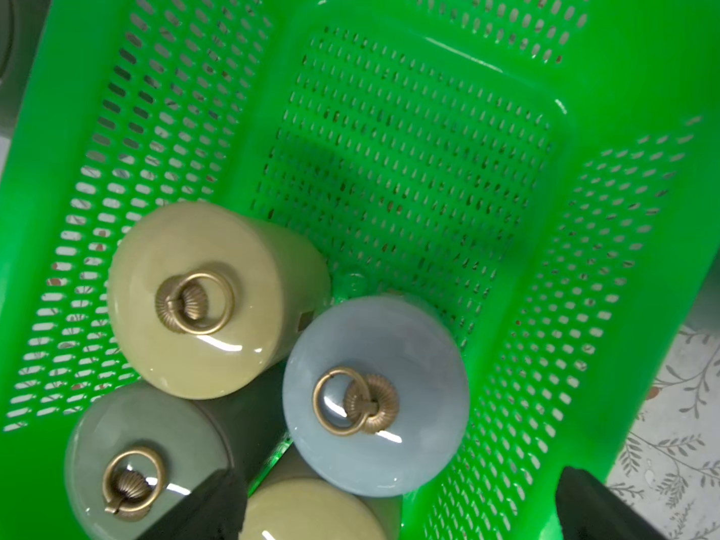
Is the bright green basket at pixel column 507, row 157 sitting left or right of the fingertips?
Right
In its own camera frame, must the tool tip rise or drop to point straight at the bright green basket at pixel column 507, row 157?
Up
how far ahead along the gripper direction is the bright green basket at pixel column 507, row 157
Approx. 171 millimetres
